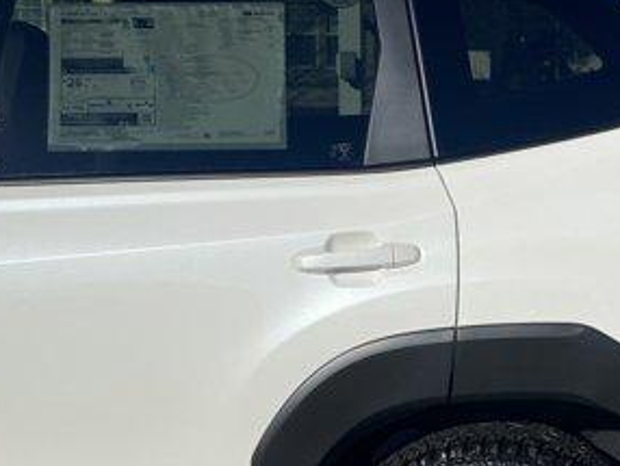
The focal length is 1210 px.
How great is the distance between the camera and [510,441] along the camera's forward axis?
105 inches

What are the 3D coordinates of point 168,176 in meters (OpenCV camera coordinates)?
(-0.31, -0.12, 2.72)

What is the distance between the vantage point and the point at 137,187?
8.85 ft

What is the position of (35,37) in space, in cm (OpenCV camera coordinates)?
(-61, -43, 285)

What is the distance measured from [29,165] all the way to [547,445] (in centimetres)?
130

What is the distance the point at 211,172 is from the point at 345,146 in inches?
11.8

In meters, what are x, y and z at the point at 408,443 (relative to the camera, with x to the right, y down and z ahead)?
(0.23, 0.49, 2.78)

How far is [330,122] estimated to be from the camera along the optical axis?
109 inches

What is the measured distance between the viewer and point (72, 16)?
287cm

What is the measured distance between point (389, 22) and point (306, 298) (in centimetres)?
67

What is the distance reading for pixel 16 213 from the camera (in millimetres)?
2682

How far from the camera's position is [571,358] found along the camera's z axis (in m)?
2.57

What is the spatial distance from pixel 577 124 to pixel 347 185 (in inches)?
21.1

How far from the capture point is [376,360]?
8.47ft

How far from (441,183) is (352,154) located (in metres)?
0.22

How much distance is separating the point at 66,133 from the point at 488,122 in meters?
0.94

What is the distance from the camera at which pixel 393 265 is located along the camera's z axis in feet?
8.49

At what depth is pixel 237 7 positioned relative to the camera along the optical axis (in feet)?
9.36
